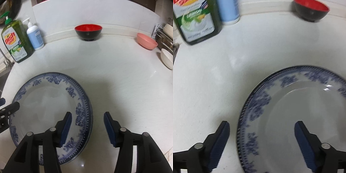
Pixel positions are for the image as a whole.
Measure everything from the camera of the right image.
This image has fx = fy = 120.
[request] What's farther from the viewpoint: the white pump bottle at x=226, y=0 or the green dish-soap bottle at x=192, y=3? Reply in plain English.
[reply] The white pump bottle is further away.
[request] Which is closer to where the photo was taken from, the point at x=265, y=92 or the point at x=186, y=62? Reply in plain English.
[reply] I'd say the point at x=265, y=92.
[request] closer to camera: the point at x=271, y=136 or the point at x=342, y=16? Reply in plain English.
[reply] Looks like the point at x=271, y=136.
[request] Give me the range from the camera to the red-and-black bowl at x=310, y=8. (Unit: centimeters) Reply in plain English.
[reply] It's 25.7 centimetres away.
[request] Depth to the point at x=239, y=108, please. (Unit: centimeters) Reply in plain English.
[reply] The point at x=239, y=108 sits about 18.3 centimetres away.
